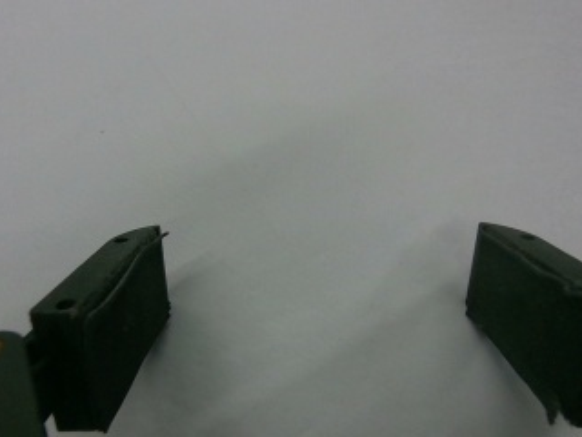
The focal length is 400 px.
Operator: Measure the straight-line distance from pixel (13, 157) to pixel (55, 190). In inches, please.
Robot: Around 0.9 inches
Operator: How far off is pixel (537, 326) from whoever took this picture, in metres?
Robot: Around 0.070 metres
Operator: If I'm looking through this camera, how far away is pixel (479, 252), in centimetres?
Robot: Around 8.6 centimetres
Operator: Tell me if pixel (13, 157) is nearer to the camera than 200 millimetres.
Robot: Yes
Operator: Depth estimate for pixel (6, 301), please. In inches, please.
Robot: Around 4.0 inches
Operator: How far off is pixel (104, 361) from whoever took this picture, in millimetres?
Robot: Around 63 millimetres
